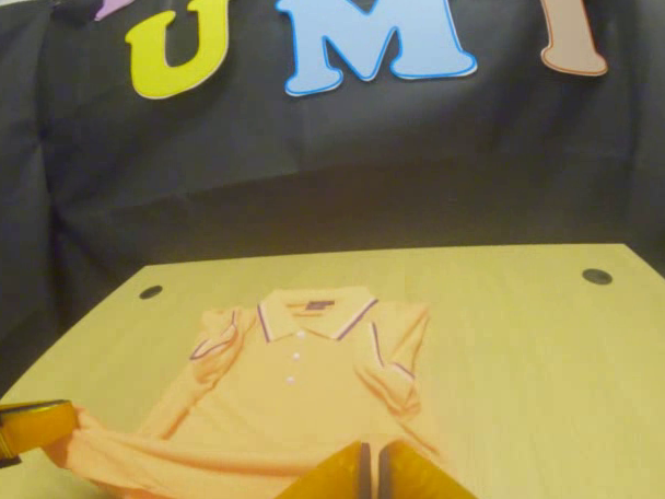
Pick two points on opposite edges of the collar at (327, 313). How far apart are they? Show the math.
True span ≈ 14.8 cm
Edges: (260, 317), (366, 312)
Span in pixels = √((366 - 260)² + (317 - 312)²) = 106 px
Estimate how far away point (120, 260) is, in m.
0.74
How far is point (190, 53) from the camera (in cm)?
49.2
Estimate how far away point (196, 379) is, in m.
0.36
